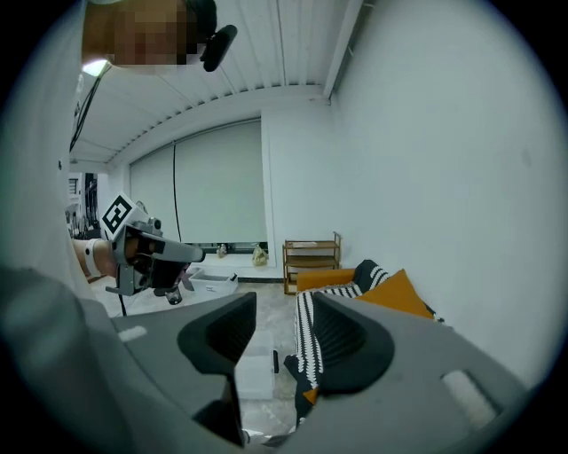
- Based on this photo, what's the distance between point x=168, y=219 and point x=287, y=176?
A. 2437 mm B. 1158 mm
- A
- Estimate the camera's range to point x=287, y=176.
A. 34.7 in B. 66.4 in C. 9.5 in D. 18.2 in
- B
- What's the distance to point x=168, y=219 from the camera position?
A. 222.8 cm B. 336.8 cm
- A
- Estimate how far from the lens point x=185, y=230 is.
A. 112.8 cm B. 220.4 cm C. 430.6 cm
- B
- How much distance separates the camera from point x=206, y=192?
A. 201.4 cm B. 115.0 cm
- A
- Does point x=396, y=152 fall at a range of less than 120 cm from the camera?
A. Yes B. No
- A
